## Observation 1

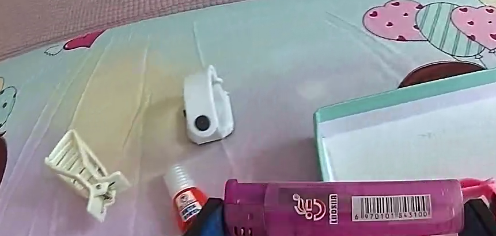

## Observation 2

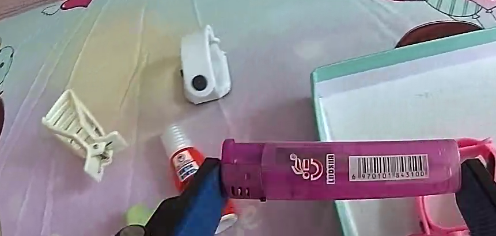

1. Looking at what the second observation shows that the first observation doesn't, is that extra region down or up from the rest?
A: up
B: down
B
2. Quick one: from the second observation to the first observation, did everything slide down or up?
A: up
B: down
B
